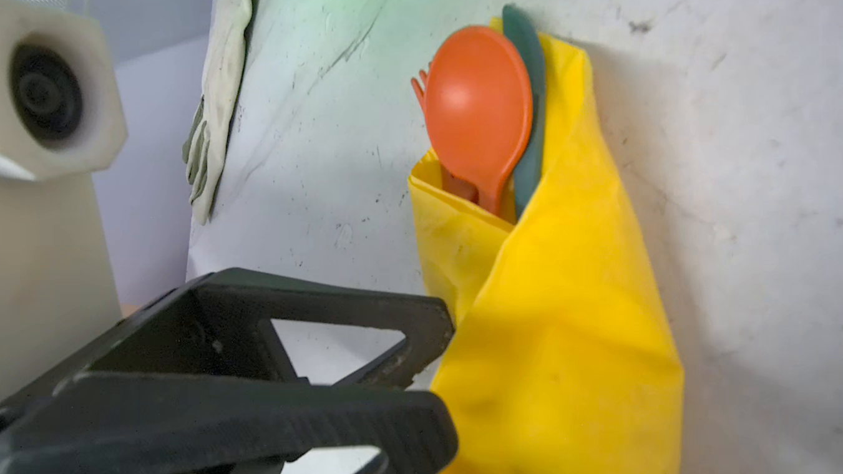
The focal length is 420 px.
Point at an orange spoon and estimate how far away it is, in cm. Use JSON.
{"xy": [475, 90], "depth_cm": 12.6}
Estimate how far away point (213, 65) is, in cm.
42.3
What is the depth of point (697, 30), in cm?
9.8
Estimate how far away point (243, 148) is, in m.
0.380
